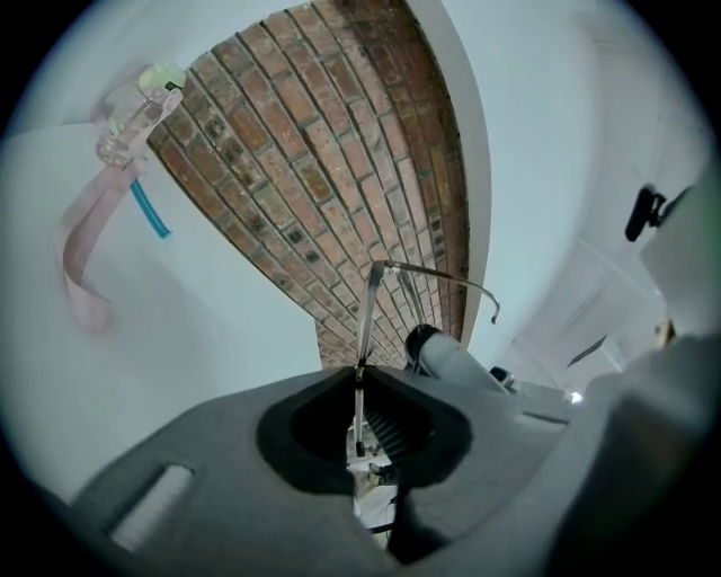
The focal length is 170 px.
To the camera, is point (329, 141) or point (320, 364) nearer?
point (329, 141)

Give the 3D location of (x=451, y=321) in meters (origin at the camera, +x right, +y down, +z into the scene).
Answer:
(0.650, 0.258, 1.162)

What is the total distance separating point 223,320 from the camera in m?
0.262

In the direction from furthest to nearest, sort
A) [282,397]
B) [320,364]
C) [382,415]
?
1. [320,364]
2. [382,415]
3. [282,397]

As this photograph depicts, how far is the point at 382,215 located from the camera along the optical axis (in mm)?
484

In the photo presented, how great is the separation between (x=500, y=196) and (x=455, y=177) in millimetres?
162

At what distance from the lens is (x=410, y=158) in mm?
399

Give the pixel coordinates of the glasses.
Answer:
(363, 328)

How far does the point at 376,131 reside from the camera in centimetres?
33.3

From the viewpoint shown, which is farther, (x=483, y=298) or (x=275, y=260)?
(x=483, y=298)

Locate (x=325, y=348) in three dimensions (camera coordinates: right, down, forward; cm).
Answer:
(-19.0, 31.0, 81.1)

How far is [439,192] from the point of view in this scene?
491 millimetres

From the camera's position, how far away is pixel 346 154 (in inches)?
13.80

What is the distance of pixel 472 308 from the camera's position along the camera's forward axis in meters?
0.909

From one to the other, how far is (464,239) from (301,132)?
70.6cm

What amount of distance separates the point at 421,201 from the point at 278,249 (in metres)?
0.457

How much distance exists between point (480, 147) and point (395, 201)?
278 millimetres

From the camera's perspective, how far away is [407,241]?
22.79 inches
